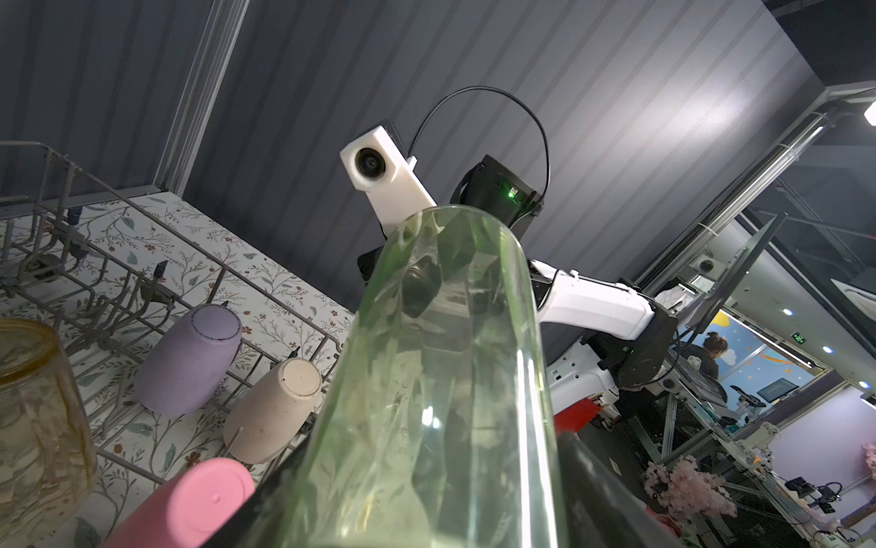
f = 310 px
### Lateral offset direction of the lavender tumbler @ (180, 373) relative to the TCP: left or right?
left

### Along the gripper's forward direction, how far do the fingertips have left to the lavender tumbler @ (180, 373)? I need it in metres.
0.178m

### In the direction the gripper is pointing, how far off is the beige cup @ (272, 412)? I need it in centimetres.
16.9cm

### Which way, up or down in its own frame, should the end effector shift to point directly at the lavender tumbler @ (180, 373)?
down

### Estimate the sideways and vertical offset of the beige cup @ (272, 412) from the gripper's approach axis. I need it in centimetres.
17.8cm to the left / 18.5cm down

